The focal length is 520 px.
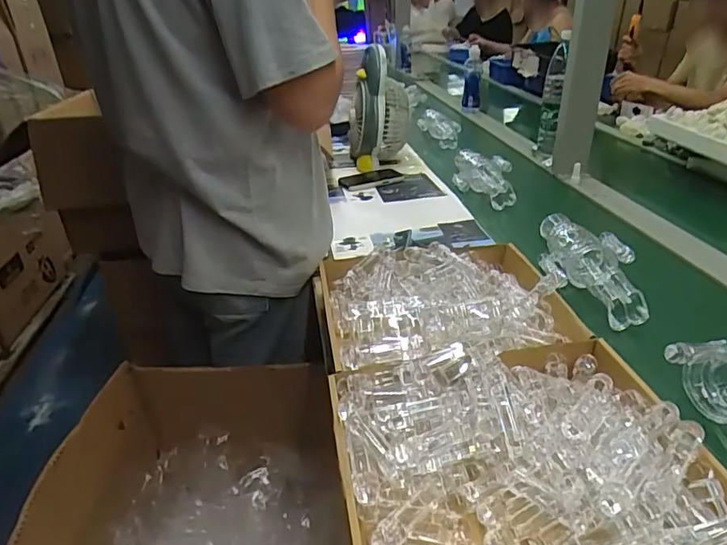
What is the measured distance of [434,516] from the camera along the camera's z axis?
0.44 metres

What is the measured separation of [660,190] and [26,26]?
2573 millimetres

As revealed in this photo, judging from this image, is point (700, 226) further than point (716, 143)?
Yes

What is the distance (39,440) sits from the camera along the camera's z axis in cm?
166.1

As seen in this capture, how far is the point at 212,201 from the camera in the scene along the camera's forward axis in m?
0.76

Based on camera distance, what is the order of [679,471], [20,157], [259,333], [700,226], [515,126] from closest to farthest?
1. [679,471]
2. [259,333]
3. [700,226]
4. [20,157]
5. [515,126]

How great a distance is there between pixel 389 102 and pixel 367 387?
99.9 centimetres

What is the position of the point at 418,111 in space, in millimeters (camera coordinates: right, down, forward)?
(224, -662, 2141)

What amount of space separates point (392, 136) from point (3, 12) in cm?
185.0

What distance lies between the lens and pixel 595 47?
1157 mm

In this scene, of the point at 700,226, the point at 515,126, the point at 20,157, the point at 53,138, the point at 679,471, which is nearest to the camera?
the point at 679,471

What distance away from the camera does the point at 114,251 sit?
116.9 cm

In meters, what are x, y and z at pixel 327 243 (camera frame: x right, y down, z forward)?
(-0.060, -0.050, 0.892)

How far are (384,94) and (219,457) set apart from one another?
2.973 feet

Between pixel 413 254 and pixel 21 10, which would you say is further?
pixel 21 10

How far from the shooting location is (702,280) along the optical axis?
2.474 feet

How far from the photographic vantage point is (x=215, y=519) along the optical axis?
2.781 ft

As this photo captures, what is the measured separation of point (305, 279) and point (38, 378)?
1.40 metres

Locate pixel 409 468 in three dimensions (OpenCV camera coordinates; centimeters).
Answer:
(4.0, 17.1, 45.5)

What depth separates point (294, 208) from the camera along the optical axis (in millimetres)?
822

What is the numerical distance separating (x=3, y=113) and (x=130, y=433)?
5.817 ft

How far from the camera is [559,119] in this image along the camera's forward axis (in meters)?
1.30

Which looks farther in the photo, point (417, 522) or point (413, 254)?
point (413, 254)
